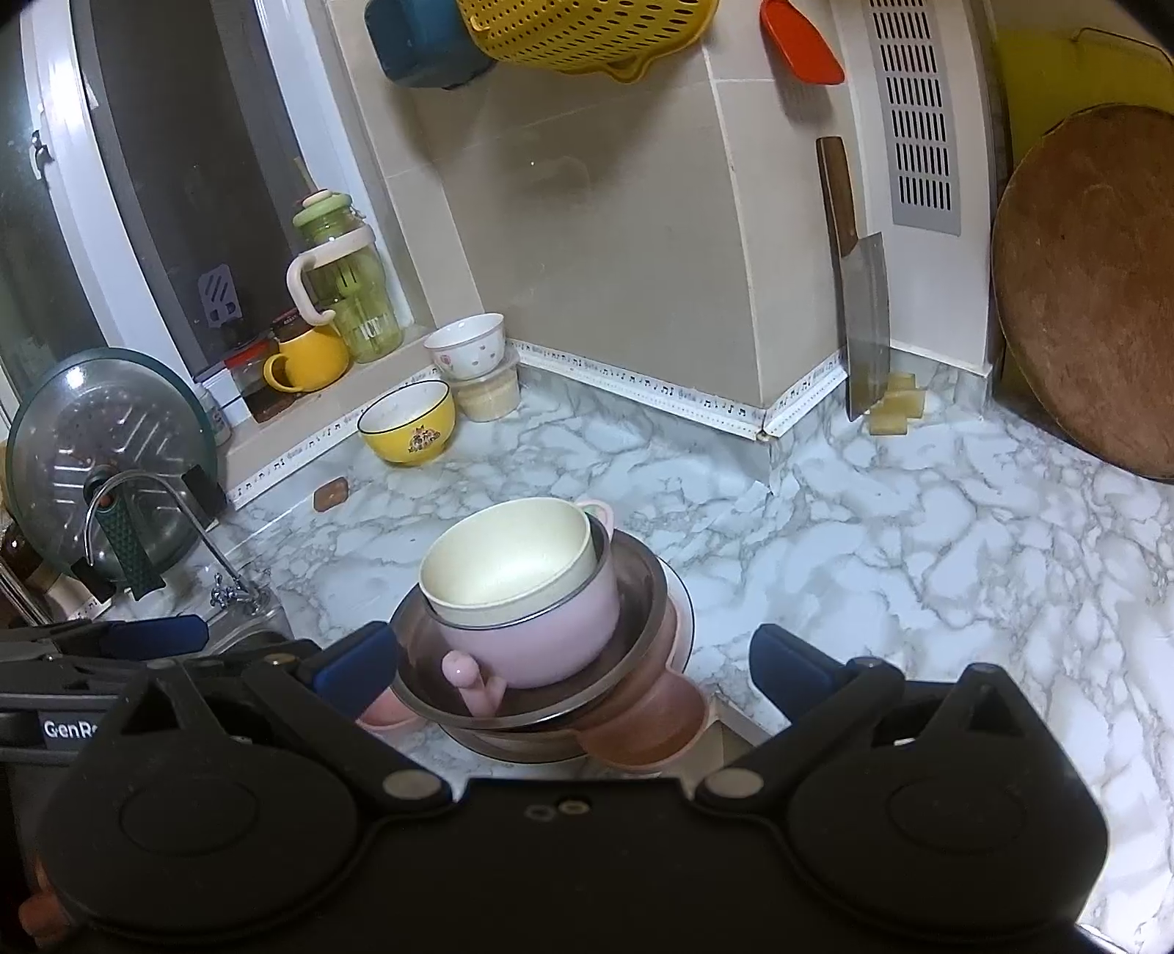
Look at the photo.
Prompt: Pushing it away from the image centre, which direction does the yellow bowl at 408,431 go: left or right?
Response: left

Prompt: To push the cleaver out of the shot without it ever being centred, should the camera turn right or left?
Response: left

